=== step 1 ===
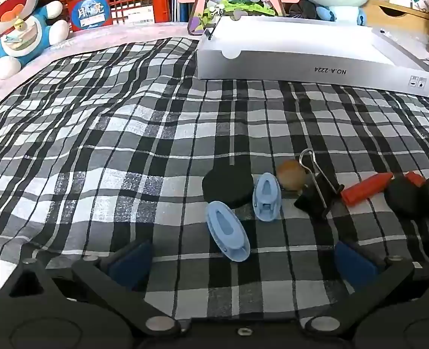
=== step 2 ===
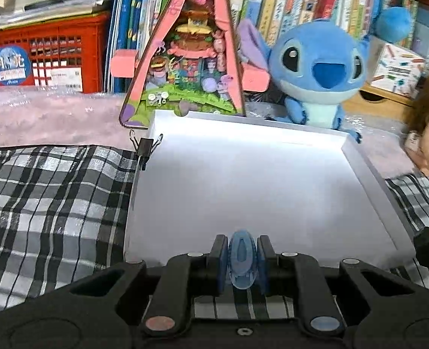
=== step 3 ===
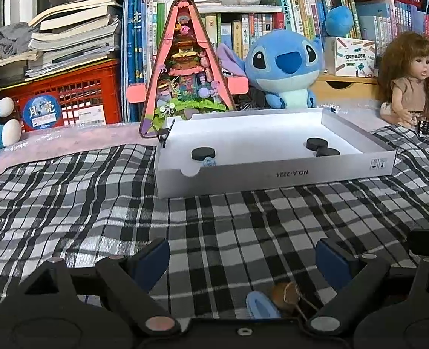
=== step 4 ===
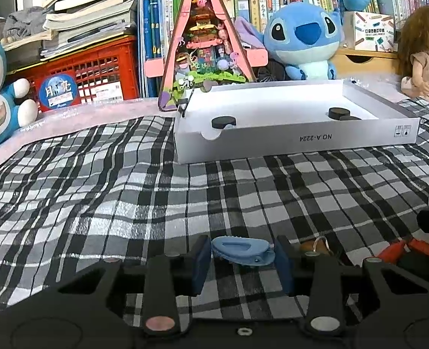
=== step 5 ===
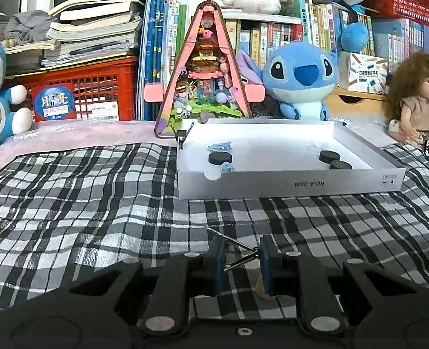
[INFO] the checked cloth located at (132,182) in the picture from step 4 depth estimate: 26.6 cm
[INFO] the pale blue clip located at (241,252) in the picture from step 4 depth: 14.4 cm
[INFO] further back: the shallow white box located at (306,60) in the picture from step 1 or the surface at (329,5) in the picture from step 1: the surface at (329,5) in the picture from step 1
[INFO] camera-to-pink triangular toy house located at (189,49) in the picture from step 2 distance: 34.2 cm
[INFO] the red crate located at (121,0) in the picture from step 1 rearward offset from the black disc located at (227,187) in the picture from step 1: 32.9 cm
